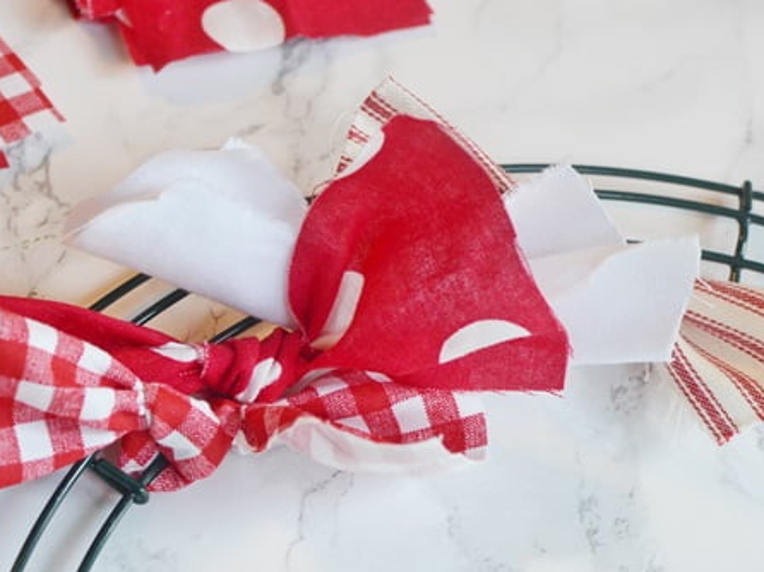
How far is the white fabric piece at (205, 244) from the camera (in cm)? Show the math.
Edge pixels: (75, 230), (291, 314)
True size: about 8.3 cm
Size in the image = sqrt((291 - 75)^2 + (314 - 230)^2) = 232 px
Focal length: about 1370 px
Distance from the camera = focal length * true size / size in the image = 1370 * 8.3 / 232 = 49.0 cm
